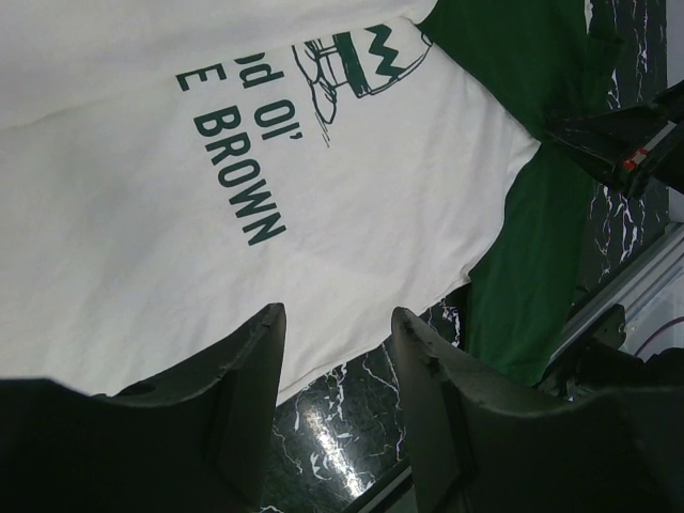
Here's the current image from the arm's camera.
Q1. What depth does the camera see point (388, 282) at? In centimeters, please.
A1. 36.1 centimeters.

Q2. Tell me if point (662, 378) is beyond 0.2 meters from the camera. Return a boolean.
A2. True

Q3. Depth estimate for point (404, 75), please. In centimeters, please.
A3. 33.1 centimeters.

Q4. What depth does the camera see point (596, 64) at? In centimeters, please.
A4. 44.6 centimeters.

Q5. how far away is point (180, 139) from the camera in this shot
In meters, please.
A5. 0.258 meters.

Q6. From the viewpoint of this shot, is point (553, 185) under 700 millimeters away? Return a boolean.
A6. True

